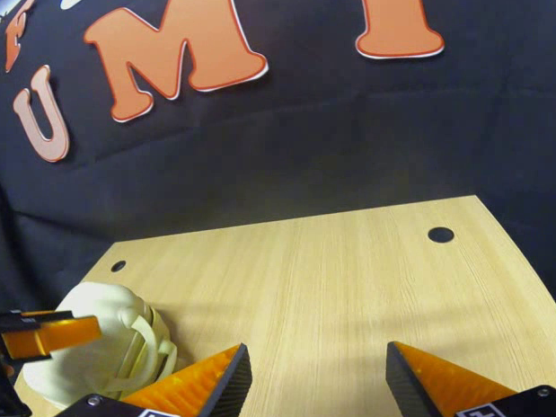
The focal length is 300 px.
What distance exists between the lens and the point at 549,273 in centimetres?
49.0

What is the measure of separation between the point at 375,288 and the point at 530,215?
1.605 ft

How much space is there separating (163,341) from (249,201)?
1.324 feet

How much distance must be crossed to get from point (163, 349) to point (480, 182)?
0.762 m

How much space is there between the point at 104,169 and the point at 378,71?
2.207 feet

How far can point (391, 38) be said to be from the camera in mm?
394

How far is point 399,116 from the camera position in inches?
19.56

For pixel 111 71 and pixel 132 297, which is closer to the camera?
pixel 132 297

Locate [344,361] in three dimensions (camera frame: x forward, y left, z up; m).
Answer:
(0.350, -0.090, -0.247)

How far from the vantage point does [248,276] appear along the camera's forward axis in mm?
586

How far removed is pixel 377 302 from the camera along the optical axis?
16.98 inches

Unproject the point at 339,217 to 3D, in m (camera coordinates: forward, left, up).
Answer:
(0.684, -0.149, -0.025)

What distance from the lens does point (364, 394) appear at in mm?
292

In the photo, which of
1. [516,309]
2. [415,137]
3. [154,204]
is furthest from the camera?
[154,204]

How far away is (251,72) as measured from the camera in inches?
18.53

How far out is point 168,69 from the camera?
46.8 cm

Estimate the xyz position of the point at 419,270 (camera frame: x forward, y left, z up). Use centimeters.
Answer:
(46.3, -25.3, -12.3)

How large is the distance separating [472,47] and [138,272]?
976 mm

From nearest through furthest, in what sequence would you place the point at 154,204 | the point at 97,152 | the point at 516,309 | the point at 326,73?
the point at 516,309 < the point at 326,73 < the point at 97,152 < the point at 154,204

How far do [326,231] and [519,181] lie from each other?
1.668ft

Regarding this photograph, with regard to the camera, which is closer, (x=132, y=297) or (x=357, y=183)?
(x=132, y=297)

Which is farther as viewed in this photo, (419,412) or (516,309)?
(516,309)

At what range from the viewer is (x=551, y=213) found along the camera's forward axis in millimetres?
460
